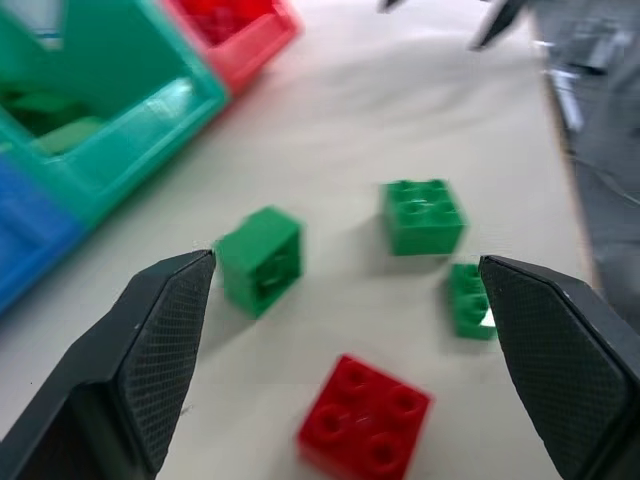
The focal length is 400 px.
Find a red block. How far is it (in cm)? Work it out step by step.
Pixel: (366, 416)
Edges: (314, 402), (413, 452)
Apparent size = sqrt((413 - 314)^2 + (452 - 402)^2) = 111 px
Physical size ≈ 3.1 cm
Distance from the camera = focal length * physical size / apparent size = 400 * 3.1 / 111 = 11.2 cm
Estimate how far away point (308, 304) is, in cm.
16.6
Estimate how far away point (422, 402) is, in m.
0.115
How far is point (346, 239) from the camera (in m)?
0.189
